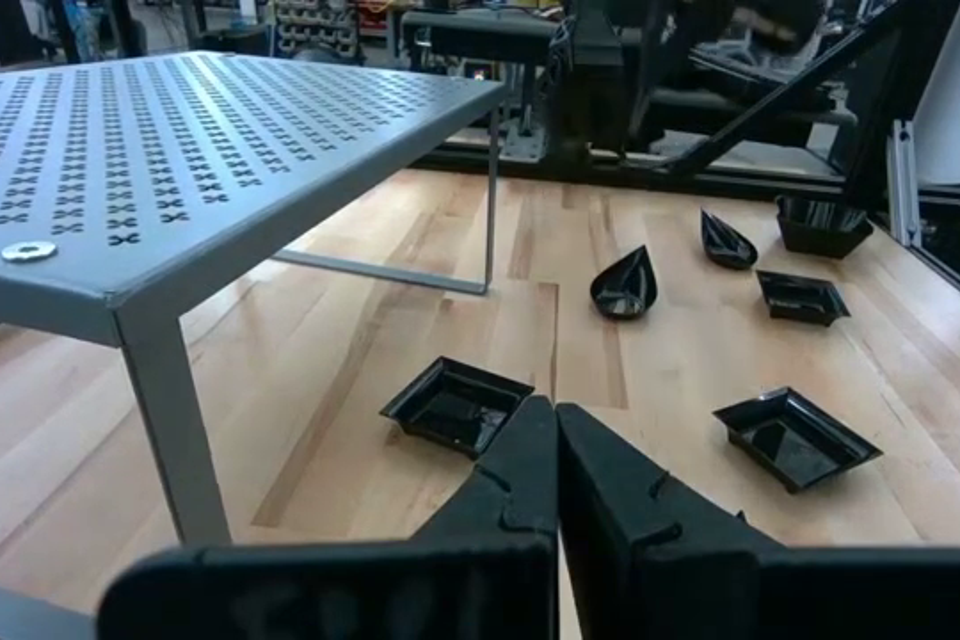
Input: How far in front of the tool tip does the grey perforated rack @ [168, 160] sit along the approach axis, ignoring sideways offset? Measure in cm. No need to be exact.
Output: 11 centimetres
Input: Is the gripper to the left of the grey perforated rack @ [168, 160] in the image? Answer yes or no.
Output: No
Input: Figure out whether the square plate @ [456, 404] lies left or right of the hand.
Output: Left
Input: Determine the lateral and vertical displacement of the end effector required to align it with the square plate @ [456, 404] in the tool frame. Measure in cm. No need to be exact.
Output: 4 centimetres left, then 10 centimetres down
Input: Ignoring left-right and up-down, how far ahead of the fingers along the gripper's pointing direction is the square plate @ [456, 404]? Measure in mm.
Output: 196 millimetres
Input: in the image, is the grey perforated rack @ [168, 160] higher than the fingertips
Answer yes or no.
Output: Yes
